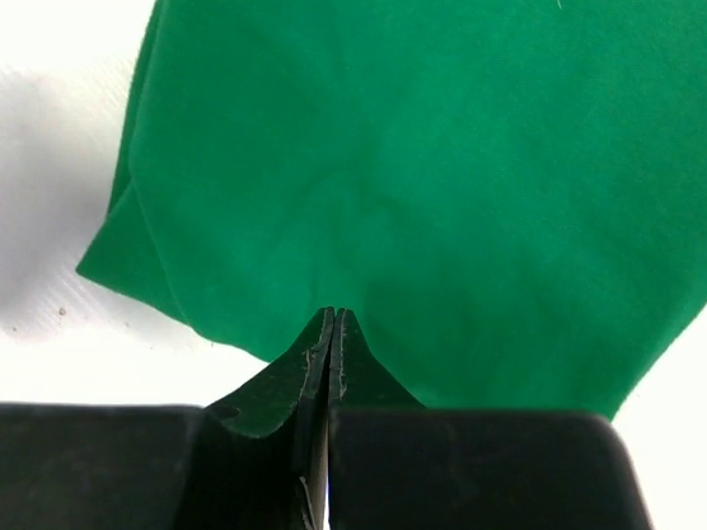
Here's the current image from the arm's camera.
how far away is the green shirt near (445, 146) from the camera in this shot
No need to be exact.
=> 17 cm
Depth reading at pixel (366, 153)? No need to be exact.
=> 17 cm
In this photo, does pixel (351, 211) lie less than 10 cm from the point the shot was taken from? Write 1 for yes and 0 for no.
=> 0
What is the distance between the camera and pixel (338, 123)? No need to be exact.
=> 17 cm
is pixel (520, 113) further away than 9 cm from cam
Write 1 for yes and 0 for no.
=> 1
